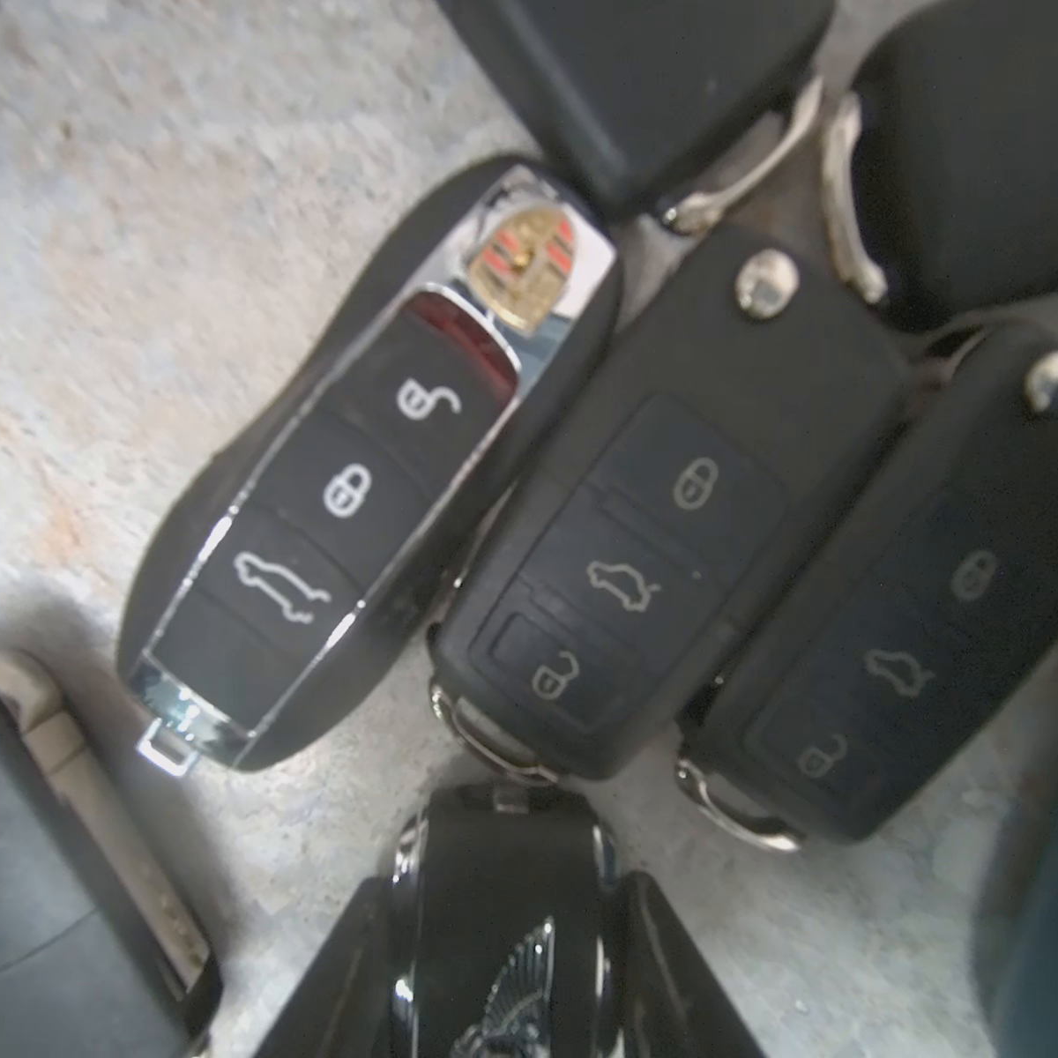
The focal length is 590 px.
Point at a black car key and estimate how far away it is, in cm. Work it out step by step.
Position in the image: (1013, 494)
Edges: (831, 536), (1021, 679)
Span in the image = √((1021 - 831)² + (679 - 536)²) = 238 px
Physical span ≈ 3.0 cm
Distance = focal length × physical span / span in the image = 590 × 3.0 / 238 = 7.4 cm
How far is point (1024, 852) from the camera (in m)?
0.10
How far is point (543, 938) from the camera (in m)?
0.08
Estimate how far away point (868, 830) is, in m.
0.08
